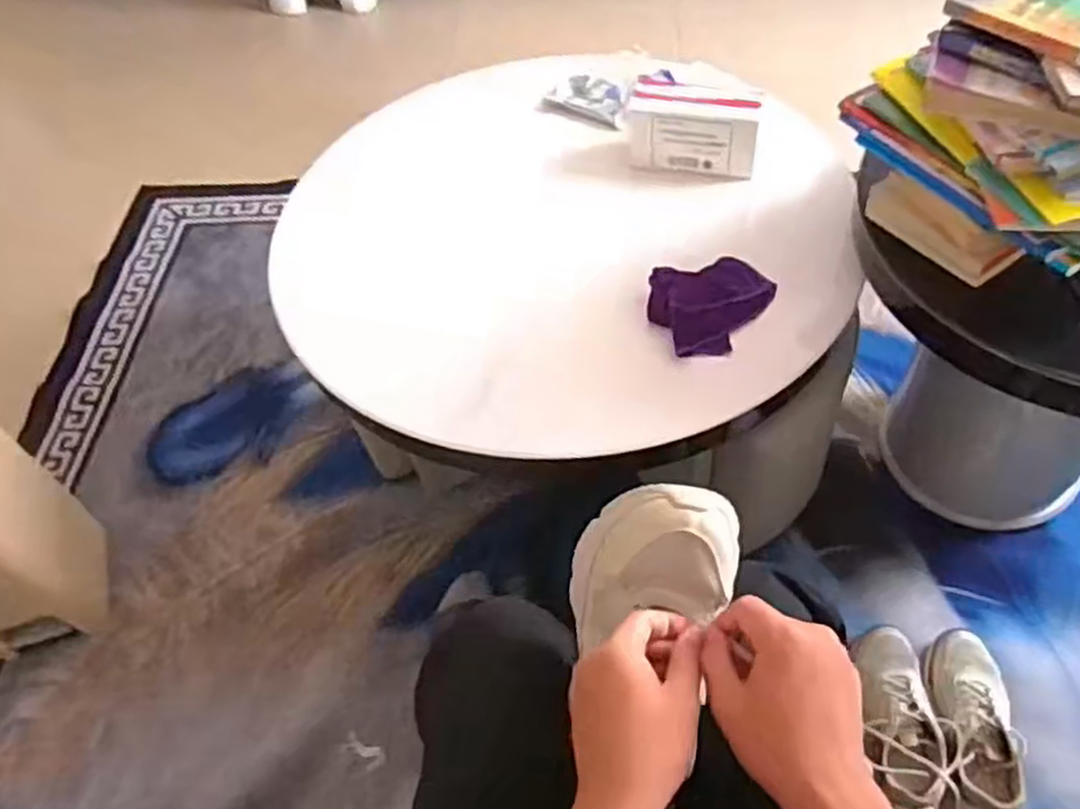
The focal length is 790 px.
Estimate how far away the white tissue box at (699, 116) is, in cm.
110.2
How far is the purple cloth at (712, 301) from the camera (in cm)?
95.9
